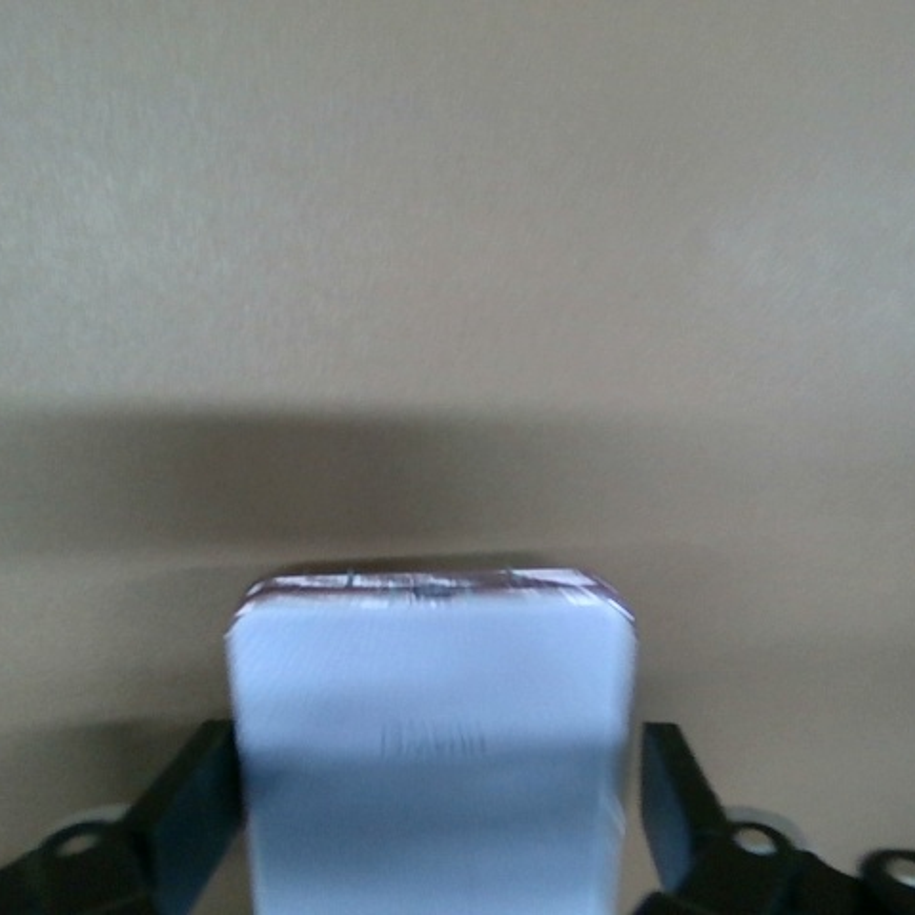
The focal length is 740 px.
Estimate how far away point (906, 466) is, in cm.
21.1
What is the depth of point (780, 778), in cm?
21.8
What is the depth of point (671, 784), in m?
0.124
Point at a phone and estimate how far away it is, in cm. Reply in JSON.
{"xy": [433, 719], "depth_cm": 13.8}
